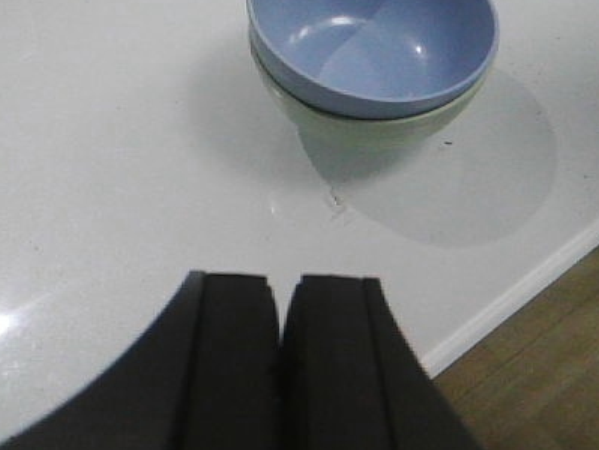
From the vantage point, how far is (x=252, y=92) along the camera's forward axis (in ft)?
1.449

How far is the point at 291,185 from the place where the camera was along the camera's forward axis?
40.7cm

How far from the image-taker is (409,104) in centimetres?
34.6

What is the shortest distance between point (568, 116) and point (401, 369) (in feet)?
1.221

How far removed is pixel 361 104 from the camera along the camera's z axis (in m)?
0.344

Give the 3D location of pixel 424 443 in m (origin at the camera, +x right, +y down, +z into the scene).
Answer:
(0.013, 0.023, 0.081)

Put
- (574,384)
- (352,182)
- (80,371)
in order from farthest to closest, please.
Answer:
(574,384)
(352,182)
(80,371)

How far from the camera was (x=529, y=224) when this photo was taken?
0.392 meters

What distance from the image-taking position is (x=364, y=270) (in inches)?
14.92

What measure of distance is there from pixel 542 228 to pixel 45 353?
0.258 m

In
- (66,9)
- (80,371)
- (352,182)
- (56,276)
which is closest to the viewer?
(80,371)

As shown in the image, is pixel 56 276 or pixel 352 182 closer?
pixel 56 276

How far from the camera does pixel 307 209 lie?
0.398m

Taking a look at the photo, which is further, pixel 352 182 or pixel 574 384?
pixel 574 384

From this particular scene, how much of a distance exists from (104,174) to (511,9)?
0.278 m

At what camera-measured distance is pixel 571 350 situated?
1.120 metres

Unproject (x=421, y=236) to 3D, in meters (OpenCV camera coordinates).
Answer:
(0.064, 0.006, 0.389)

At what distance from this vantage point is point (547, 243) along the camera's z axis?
1.263ft

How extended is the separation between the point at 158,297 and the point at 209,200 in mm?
62

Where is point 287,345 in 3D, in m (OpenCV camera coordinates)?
(-0.002, 0.017, 0.104)

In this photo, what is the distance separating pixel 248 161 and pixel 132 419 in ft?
1.123

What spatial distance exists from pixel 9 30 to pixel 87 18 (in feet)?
0.167
